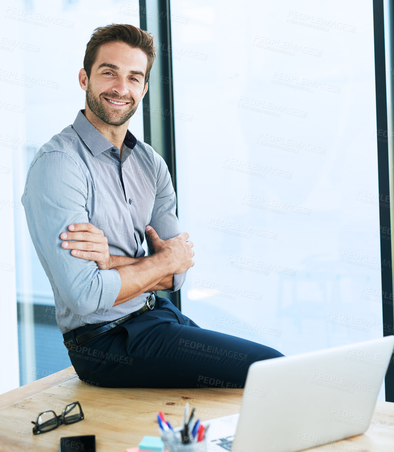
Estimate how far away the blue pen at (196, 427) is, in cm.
247.4
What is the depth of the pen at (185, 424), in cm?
246.1
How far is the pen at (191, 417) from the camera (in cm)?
248.0
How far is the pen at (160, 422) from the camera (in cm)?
248.6
